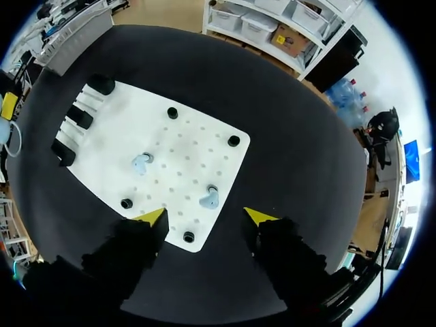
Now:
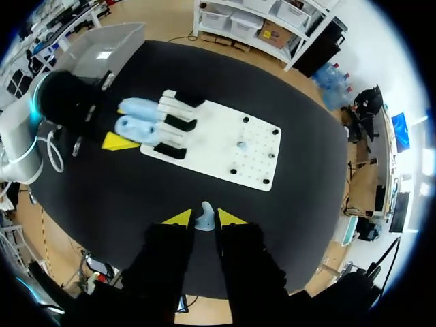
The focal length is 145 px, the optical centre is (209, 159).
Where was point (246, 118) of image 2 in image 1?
[173, 110]
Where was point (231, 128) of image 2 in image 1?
[144, 126]
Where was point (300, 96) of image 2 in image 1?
[302, 90]
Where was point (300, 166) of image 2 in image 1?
[282, 214]
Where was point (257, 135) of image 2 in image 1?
[191, 145]
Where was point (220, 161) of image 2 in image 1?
[113, 181]
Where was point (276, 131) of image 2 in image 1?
[236, 139]
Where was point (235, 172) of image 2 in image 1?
[130, 204]
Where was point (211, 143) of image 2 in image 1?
[109, 149]
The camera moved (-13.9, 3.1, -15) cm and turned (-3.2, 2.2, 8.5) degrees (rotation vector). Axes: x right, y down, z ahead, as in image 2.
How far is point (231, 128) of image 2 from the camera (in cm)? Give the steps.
Same point in image 1: (144, 126)
Lens distortion: too large to triangulate
Depth: about 30.7 cm
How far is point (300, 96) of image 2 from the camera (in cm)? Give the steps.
Same point in image 1: (302, 90)
Lens distortion: too large to triangulate
Depth: about 35.8 cm
